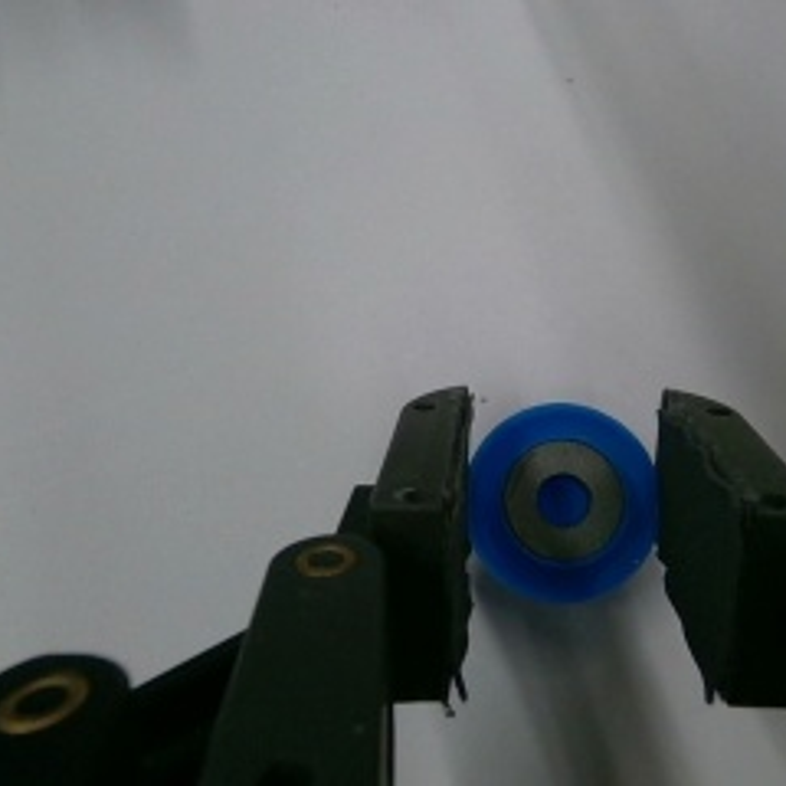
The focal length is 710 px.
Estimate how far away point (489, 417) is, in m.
0.125
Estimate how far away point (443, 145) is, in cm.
14.5
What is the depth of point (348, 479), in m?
0.122
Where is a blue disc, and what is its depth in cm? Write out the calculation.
Pixel: (564, 499)
Edges: (563, 404), (563, 600)
Apparent size = 600 - 404 = 196 px
Physical size ≈ 2.3 cm
Distance from the camera = focal length * physical size / apparent size = 710 * 2.3 / 196 = 8.3 cm
